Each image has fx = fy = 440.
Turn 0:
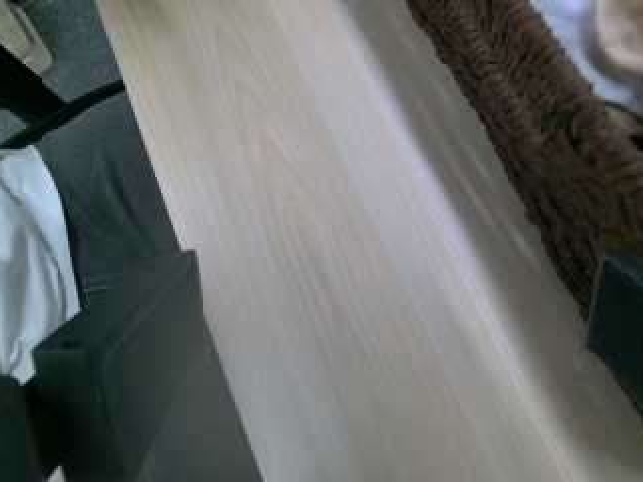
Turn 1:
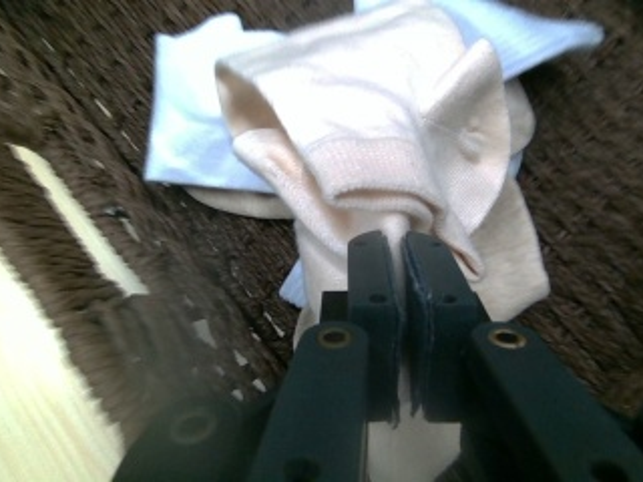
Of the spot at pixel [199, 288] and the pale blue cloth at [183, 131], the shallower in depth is the spot at pixel [199, 288].
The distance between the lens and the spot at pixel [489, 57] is 140 millimeters.
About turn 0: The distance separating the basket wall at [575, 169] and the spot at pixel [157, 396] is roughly 126 millimeters.
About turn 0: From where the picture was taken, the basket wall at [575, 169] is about 127 millimeters away.
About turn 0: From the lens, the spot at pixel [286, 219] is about 244 millimeters away.
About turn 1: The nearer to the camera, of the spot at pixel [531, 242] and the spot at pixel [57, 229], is the spot at pixel [57, 229].
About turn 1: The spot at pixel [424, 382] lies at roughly 81 millimeters from the camera.
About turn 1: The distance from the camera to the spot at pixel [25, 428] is 238 millimeters.
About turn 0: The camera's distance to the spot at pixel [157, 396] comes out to 79 millimeters.
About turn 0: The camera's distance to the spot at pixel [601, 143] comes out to 108 millimeters.
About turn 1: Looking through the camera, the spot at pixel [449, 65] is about 151 millimeters away.
